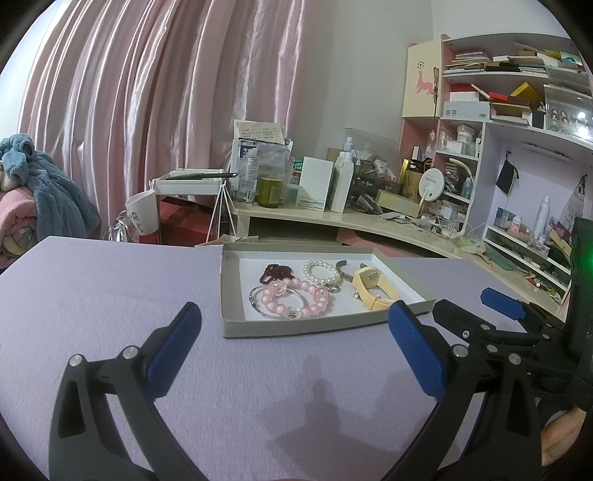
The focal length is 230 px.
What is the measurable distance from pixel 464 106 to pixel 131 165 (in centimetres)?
153.9

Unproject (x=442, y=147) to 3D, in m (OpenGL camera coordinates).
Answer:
(0.741, 0.478, -0.902)

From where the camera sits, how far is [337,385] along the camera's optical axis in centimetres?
17.7

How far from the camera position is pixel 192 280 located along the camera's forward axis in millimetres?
293

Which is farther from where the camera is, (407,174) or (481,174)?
(407,174)

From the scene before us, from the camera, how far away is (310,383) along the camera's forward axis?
0.578 ft

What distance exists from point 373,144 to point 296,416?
1202 mm

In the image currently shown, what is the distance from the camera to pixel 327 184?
79.7cm

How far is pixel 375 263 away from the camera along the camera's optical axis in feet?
1.432

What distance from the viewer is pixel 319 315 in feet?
0.886

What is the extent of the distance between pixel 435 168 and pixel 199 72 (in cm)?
115.1

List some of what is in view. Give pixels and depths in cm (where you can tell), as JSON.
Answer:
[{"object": "yellow watch", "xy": [373, 289]}, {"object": "white pearl bracelet", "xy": [321, 270]}, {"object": "shallow grey cardboard tray", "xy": [297, 328], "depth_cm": 22.6}, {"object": "pink bead bracelet", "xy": [293, 300]}]

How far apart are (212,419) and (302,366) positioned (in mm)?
99

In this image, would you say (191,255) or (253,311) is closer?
(253,311)

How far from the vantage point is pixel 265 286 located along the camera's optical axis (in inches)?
12.24

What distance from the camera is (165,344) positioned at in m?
0.066

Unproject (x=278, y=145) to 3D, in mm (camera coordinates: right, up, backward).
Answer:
(-66, 368, -812)

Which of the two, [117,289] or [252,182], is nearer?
[117,289]
